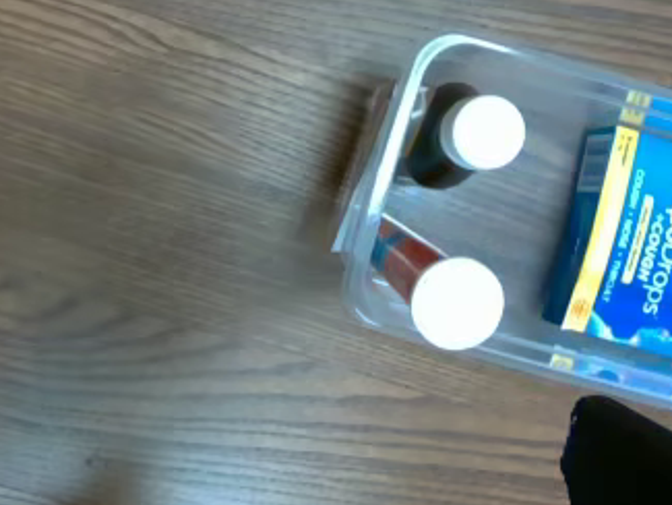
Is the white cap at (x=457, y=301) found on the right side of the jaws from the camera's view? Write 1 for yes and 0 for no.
1
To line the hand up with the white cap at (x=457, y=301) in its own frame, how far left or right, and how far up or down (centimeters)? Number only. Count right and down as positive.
(7.9, 7.5)
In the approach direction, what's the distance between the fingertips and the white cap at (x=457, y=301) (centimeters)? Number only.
13.1
